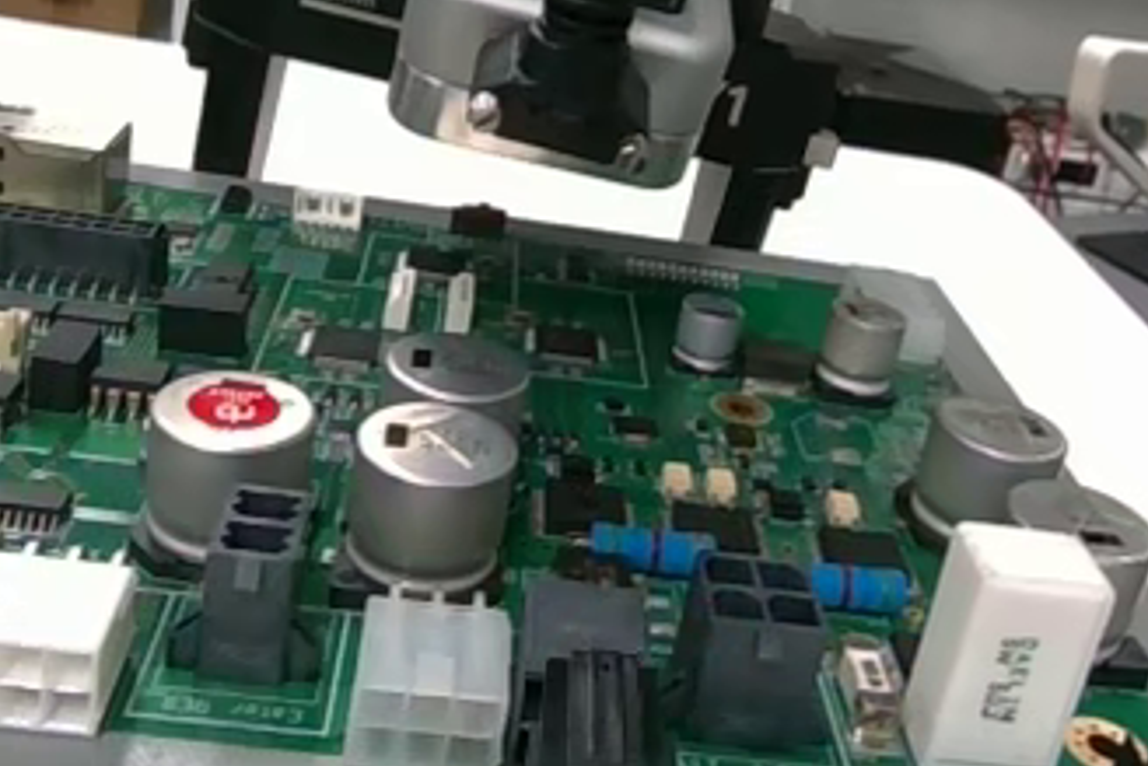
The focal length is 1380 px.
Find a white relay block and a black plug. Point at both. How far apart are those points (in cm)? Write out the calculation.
White relay block: pixel (995, 648), depth ≈ 12.7 cm
Black plug: pixel (575, 711), depth ≈ 12.1 cm
Difference across the image ≈ 3.9 cm
Depth difference = 12.7 − 12.1 = 0.6 cm
Total distance = √(difference across the image² + depth difference²) = √(3.9² + 0.6²) = 3.9 cm
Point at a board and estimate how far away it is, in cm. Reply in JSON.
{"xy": [117, 533], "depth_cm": 15.7}
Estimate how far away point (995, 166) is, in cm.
265.8
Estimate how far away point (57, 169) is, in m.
0.235
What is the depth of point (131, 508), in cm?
16.2
